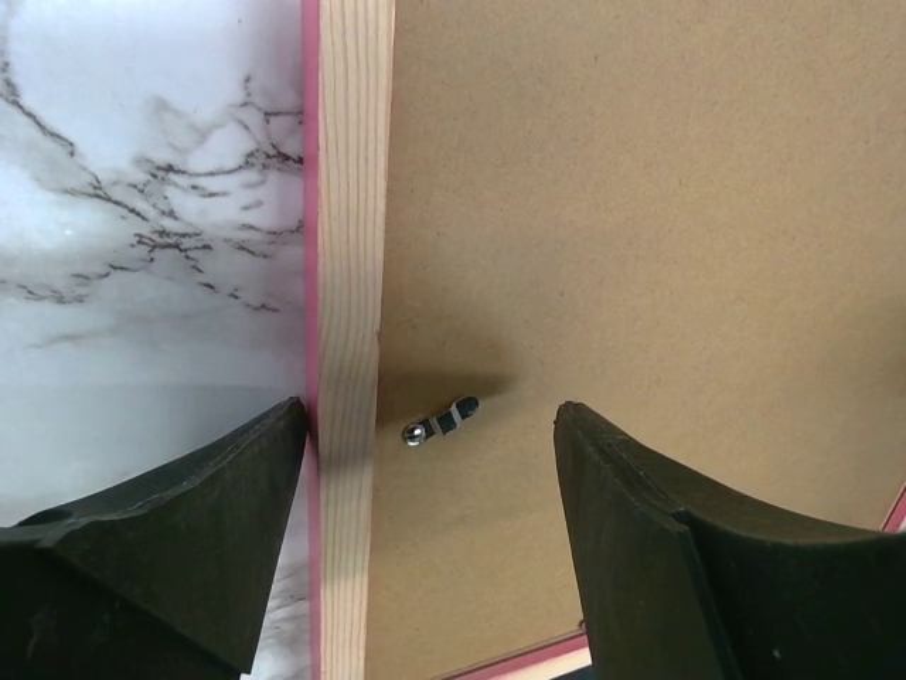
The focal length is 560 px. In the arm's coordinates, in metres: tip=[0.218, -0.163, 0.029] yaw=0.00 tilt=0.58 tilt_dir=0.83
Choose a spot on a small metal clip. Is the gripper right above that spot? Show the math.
Small metal clip: pixel (448, 421)
Spot straight below the gripper: (414, 391)
Gap right in the image ≈ 0.009 m
Gap up in the image ≈ -0.012 m
Image right, in the arm's axes = (cos(yaw), sin(yaw)) = (cos(0.00), sin(0.00)) = (1.000, 0.000)
Image up, in the arm's axes = (-sin(yaw), cos(yaw)) = (0.000, 1.000)
Move = gap right · image right + gap up · image up = 0.009 · (1.000, 0.000) + (-0.012) · (0.000, 1.000) = (0.009, -0.012) m
Goal = tip + move = (0.218, -0.163) + (0.009, -0.012) = (0.227, -0.175) m
Length of the move = √(0.009² + (-0.012)²) = 0.015 m
Lined up (within 0.02 m)? 0.015 < 0.02, so yes
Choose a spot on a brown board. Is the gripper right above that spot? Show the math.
Brown board: pixel (646, 199)
Spot straight below the gripper: (414, 391)
Gap right in the image ≈ 0.073 m
Gap up in the image ≈ 0.050 m
Image right, in the arm's axes = (cos(yaw), sin(yaw)) = (cos(0.00), sin(0.00)) = (1.000, 0.000)
Image up, in the arm's axes = (-sin(yaw), cos(yaw)) = (0.000, 1.000)
Move = gap right · image right + gap up · image up = 0.073 · (1.000, 0.000) + 0.050 · (0.000, 1.000) = (0.073, 0.050) m
Goal = tip + move = (0.218, -0.163) + (0.073, 0.050) = (0.291, -0.113) m
Length of the move = √(0.073² + 0.050²) = 0.088 m
Lined up (within 0.02 m)? 0.088 ≥ 0.02, so no
